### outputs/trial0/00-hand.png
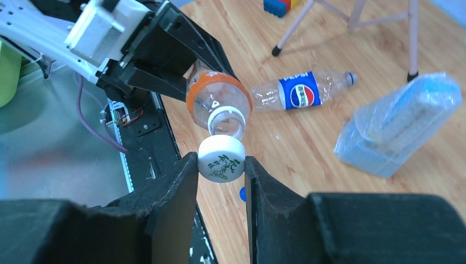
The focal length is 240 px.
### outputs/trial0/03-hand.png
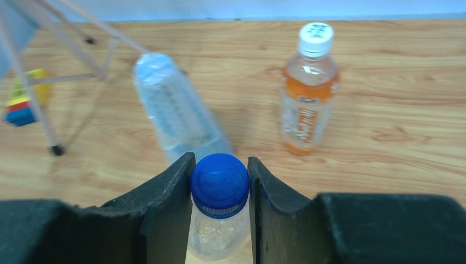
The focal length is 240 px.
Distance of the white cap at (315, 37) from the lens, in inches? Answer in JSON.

{"answer_in": 8.7}

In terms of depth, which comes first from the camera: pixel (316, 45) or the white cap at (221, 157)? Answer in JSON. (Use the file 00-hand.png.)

{"answer": "white cap at (221, 157)"}

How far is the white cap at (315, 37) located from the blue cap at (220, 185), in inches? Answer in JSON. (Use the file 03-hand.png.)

{"answer_in": 6.9}

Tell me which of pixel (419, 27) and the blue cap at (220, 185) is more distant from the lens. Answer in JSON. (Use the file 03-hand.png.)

{"answer": "pixel (419, 27)"}

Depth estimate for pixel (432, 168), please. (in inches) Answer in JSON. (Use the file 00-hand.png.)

{"answer_in": 17.1}

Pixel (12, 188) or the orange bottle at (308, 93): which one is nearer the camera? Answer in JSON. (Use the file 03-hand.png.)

{"answer": "orange bottle at (308, 93)"}

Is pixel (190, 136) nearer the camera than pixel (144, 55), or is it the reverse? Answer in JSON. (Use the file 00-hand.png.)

{"answer": "pixel (144, 55)"}

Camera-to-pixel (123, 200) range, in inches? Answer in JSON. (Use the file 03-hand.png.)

{"answer_in": 3.0}

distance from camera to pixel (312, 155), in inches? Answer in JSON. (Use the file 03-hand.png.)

{"answer_in": 15.6}

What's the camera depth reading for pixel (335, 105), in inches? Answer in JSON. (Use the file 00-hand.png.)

{"answer_in": 20.3}

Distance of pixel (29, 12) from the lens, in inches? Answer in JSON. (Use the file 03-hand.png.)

{"answer_in": 27.9}

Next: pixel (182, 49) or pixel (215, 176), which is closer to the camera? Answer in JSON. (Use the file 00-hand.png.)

{"answer": "pixel (215, 176)"}

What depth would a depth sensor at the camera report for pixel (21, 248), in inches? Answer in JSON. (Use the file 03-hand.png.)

{"answer_in": 1.2}

